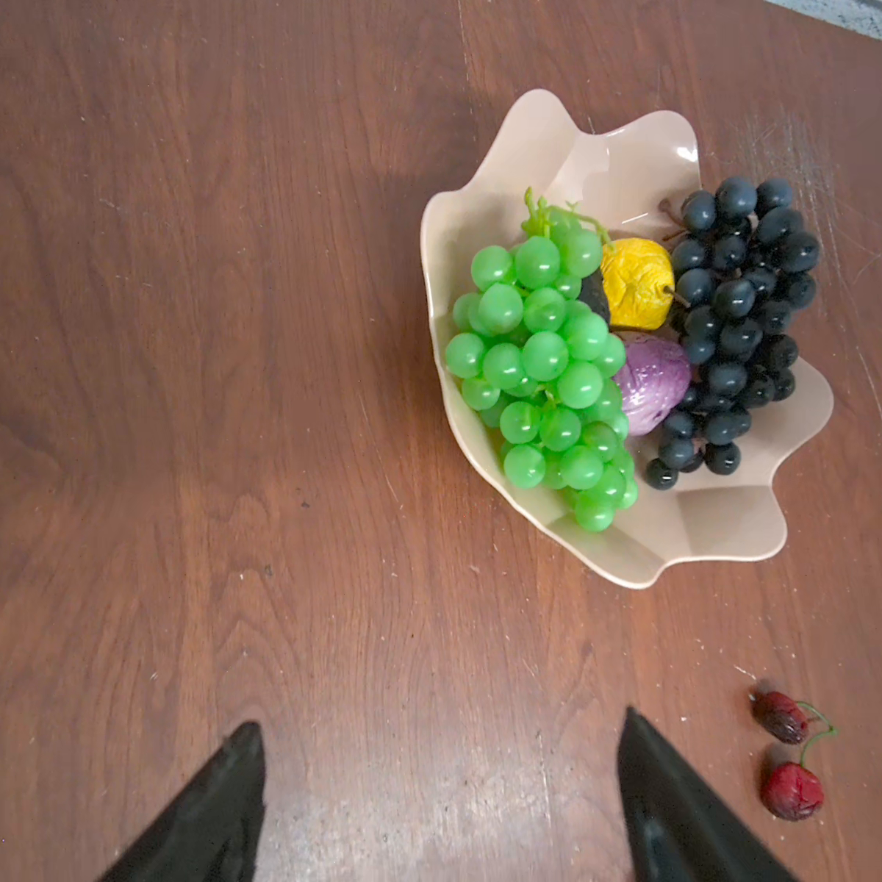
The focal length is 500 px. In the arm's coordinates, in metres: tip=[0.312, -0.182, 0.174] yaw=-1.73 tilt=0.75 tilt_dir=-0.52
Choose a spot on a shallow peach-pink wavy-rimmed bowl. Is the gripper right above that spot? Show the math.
Shallow peach-pink wavy-rimmed bowl: pixel (737, 526)
Going straight down, the gripper lands at: (337, 642)
Gap right in the picture ~ 0.202 m
Gap up in the picture ~ 0.053 m
Picture right, in the arm's axes = (cos(yaw), sin(yaw)) = (cos(-1.73), sin(-1.73)) = (-0.159, -0.987)
Picture up, in the arm's axes = (-sin(yaw), cos(yaw)) = (0.987, -0.159)
Move = gap right * picture right + gap up * picture up = 0.202 * (-0.159, -0.987) + 0.053 * (0.987, -0.159) = (0.020, -0.208) m
New position = tip + move = (0.312, -0.182) + (0.020, -0.208) = (0.332, -0.390) m
Length of the move = sqrt(0.020**2 + (-0.208)**2) = 0.209 m
Lined up (within 0.02 m)? 0.209 >= 0.02, so no
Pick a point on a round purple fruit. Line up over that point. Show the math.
Round purple fruit: pixel (653, 383)
Going straight down, the gripper lands at: (337, 642)
Gap right in the picture ~ 0.152 m
Gap up in the picture ~ 0.123 m
Picture right, in the arm's axes = (cos(yaw), sin(yaw)) = (cos(-1.73), sin(-1.73)) = (-0.159, -0.987)
Picture up, in the arm's axes = (-sin(yaw), cos(yaw)) = (0.987, -0.159)
Move = gap right * picture right + gap up * picture up = 0.152 * (-0.159, -0.987) + 0.123 * (0.987, -0.159) = (0.097, -0.170) m
New position = tip + move = (0.312, -0.182) + (0.097, -0.170) = (0.409, -0.352) m
Length of the move = sqrt(0.097**2 + (-0.170)**2) = 0.196 m
Lined up already (within 0.02 m)? 0.196 >= 0.02, so no
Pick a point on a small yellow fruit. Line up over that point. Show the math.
Small yellow fruit: pixel (638, 281)
Going straight down, the gripper lands at: (337, 642)
Gap right in the picture ~ 0.149 m
Gap up in the picture ~ 0.178 m
Picture right, in the arm's axes = (cos(yaw), sin(yaw)) = (cos(-1.73), sin(-1.73)) = (-0.159, -0.987)
Picture up, in the arm's axes = (-sin(yaw), cos(yaw)) = (0.987, -0.159)
Move = gap right * picture right + gap up * picture up = 0.149 * (-0.159, -0.987) + 0.178 * (0.987, -0.159) = (0.152, -0.175) m
New position = tip + move = (0.312, -0.182) + (0.152, -0.175) = (0.464, -0.357) m
Length of the move = sqrt(0.152**2 + (-0.175)**2) = 0.232 m
Lined up already (within 0.02 m)? 0.232 >= 0.02, so no
